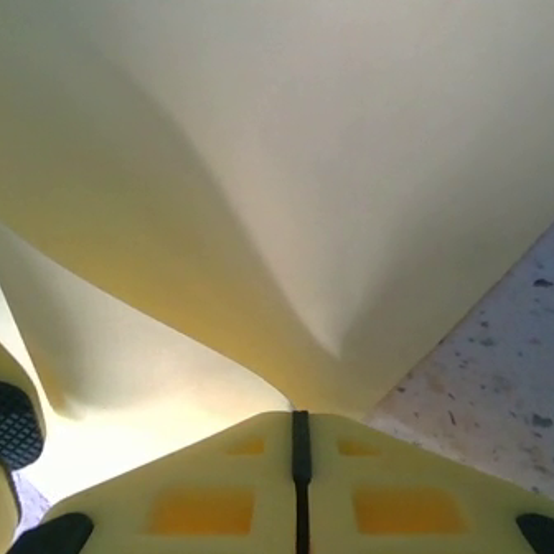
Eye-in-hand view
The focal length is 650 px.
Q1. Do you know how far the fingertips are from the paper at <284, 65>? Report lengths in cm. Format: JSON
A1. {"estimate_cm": 5.4}

